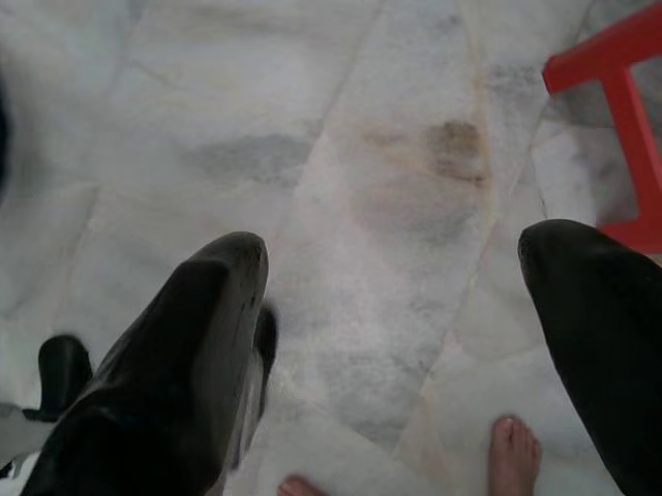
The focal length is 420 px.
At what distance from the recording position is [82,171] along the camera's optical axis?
60.6 centimetres

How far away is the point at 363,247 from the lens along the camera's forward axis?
0.651 m

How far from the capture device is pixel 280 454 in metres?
0.665

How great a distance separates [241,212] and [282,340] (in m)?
0.208

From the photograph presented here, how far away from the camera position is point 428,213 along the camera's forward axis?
650mm

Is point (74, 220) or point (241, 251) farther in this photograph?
point (74, 220)

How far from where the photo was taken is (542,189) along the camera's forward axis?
2.128 ft

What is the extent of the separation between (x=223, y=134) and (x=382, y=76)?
261 mm

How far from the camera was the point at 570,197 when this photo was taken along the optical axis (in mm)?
633

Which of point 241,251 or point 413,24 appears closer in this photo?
point 241,251

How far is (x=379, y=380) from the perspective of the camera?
2.163 ft

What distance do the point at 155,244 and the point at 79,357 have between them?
203 mm

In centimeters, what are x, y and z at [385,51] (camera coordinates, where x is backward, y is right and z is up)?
(-65.2, 8.5, 30.4)

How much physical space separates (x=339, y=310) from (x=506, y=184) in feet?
1.065

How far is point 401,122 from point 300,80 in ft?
0.548

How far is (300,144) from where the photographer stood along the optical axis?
2.098 feet

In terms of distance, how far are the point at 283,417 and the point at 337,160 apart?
414 mm

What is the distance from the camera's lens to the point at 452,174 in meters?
0.654

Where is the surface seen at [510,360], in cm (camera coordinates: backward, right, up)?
(-67.0, 28.8, -18.5)

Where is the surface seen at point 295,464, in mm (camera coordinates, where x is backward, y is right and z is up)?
(-665, -57, -350)
